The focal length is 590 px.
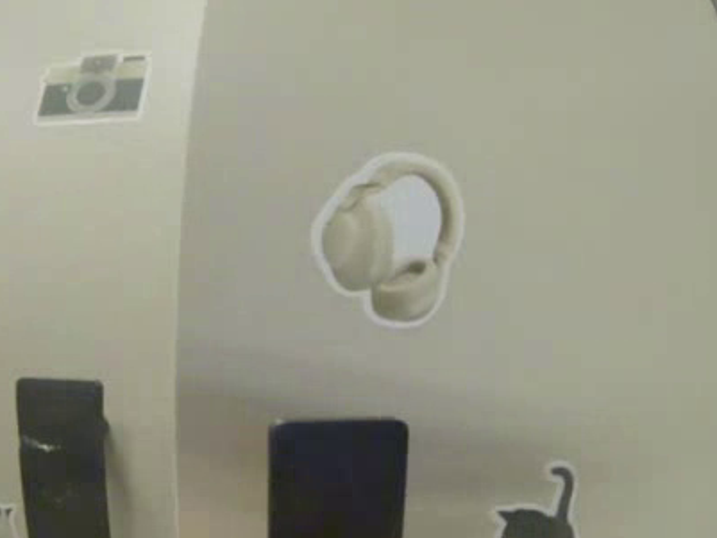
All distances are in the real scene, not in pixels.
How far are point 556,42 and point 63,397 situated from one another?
20.4cm

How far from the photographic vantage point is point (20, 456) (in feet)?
0.43

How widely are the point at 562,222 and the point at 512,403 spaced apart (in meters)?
0.07

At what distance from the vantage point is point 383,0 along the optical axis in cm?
16.7

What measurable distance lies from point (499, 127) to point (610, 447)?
0.12 meters

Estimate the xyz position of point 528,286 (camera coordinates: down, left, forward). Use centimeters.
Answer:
(0.5, -5.0, 16.5)

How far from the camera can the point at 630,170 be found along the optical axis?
7.19 inches

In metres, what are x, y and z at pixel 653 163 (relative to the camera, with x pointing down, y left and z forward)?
(-0.047, -0.106, 0.186)

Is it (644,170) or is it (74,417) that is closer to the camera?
(74,417)

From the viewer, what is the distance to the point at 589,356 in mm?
169

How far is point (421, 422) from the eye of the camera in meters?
0.15

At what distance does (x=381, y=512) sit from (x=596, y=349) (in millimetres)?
96

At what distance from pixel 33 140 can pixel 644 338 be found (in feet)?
0.67

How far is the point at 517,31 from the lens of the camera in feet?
0.59

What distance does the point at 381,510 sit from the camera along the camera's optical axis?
0.11 meters

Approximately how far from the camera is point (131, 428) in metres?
0.14

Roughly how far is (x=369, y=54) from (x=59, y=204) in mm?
101

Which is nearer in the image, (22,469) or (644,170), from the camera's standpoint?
(22,469)

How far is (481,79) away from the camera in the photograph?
0.17m

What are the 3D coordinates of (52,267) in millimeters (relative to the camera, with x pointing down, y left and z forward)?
(-3, 83, 141)
